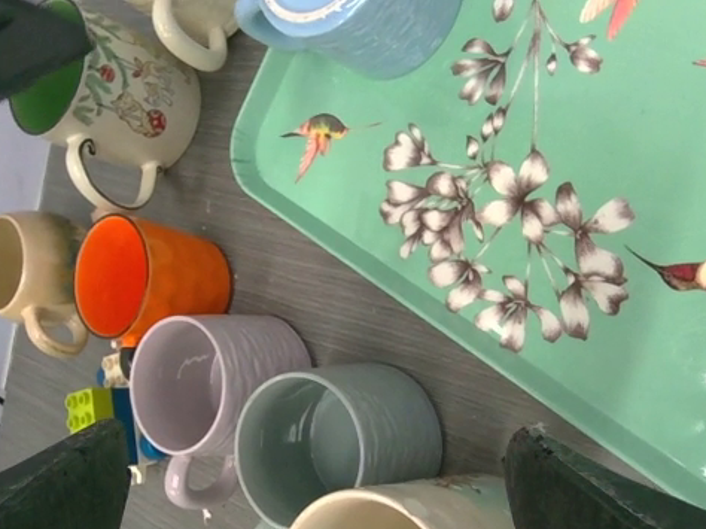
Which side should I shove the orange mug at (152, 271) from, left or right, so it slides out of the frame across the more distant side edge?
A. left
B. right
A
If each object's y is its pixel distance from the top edge of the image, which is nearer zero, the orange mug at (152, 271) or the handle at (82, 146)?
A. the handle
B. the orange mug
A
Rotating the picture 90 degrees counterclockwise, which would sit farther right, the orange mug at (152, 271) or the handle at (82, 146)?
A. the orange mug
B. the handle
A
I want to add a text label beside the orange mug at (152, 271) on its side away from the gripper. Should it go to the left or right of the orange mug at (152, 271)?
A. right
B. left
B
